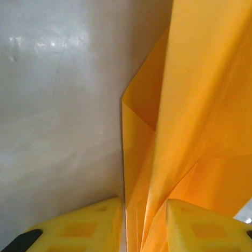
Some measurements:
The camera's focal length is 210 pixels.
Aiming the end effector at the paper plane at (216, 97) requires, in the camera image, a move up.
Along the camera's viewing axis, the paper plane at (216, 97) is 3.6 in out.
The lateral offset of the paper plane at (216, 97) from the gripper fingertips is 1.2 in right.
